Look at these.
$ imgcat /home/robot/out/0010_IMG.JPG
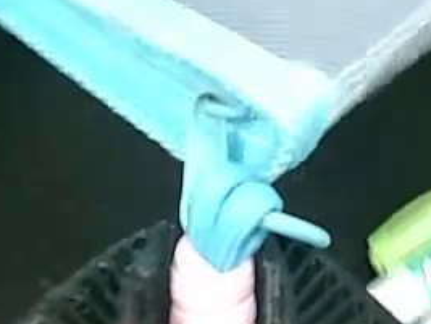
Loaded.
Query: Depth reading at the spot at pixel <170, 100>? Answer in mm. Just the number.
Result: 152
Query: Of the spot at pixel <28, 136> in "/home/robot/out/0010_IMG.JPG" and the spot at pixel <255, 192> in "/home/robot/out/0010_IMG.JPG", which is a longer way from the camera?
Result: spot at pixel <28, 136> in "/home/robot/out/0010_IMG.JPG"
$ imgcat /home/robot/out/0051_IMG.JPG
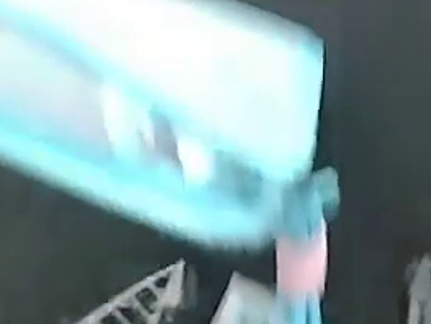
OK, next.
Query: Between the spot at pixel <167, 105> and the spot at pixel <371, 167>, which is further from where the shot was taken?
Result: spot at pixel <371, 167>
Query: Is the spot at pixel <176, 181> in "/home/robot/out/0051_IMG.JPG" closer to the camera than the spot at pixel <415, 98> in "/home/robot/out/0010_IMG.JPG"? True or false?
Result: true
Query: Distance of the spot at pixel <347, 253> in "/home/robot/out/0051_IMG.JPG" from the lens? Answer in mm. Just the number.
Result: 277
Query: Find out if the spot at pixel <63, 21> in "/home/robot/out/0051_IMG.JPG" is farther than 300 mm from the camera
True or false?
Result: false
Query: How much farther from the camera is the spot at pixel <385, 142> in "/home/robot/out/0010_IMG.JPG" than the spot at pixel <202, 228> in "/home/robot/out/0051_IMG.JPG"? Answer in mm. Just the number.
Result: 87
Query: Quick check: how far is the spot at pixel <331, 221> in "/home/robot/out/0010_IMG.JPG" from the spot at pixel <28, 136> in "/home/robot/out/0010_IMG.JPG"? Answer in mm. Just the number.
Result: 117
